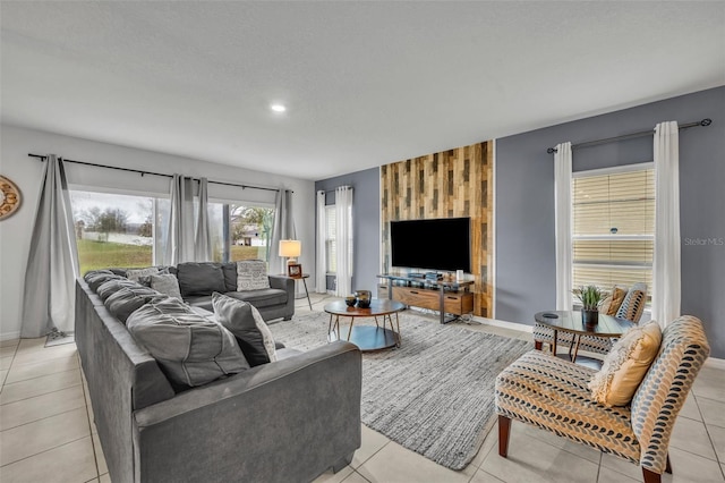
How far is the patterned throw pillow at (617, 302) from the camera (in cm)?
294.7
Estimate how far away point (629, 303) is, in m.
2.76
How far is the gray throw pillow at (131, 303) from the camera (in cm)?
174.0
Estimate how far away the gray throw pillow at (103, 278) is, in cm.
278.5
